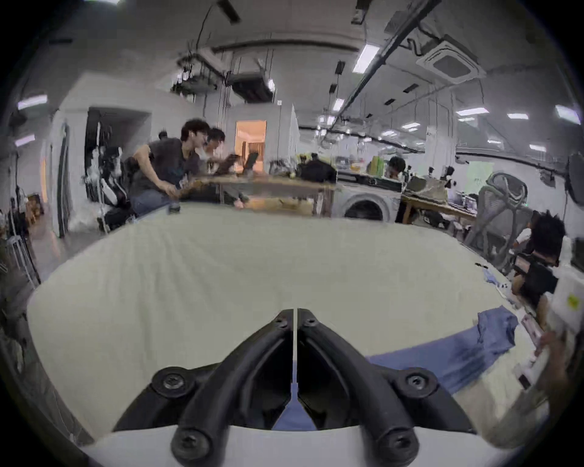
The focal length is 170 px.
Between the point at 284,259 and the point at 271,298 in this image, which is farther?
the point at 284,259

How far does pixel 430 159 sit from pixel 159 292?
7451mm

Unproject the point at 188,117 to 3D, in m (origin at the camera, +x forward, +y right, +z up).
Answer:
(3.972, -3.253, 3.645)

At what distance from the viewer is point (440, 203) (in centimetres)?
121.9

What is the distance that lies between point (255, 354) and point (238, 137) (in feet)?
21.65

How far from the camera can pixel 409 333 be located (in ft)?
0.86

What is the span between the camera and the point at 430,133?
4347 millimetres

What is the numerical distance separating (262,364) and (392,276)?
50.8 centimetres

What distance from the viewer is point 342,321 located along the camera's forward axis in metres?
0.30

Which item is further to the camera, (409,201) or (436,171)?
(436,171)

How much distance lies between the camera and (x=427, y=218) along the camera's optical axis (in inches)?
134.45

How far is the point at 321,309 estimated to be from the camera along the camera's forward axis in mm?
331

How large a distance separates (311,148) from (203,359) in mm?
7904

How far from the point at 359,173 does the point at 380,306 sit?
111.6cm

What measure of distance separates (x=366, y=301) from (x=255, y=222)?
57.5cm

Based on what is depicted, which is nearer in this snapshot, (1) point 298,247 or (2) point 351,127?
(1) point 298,247

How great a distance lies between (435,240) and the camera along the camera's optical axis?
0.81m

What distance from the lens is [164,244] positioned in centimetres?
47.7

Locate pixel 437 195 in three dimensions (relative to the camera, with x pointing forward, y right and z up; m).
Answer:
(1.193, 1.330, 0.356)

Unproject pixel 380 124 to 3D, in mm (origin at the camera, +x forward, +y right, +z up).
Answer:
(6439, 4174, 5159)

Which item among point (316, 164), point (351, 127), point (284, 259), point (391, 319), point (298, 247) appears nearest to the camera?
point (391, 319)

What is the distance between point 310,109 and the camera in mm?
6181

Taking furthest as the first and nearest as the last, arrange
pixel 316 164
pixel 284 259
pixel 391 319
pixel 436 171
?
pixel 436 171 > pixel 316 164 > pixel 284 259 > pixel 391 319
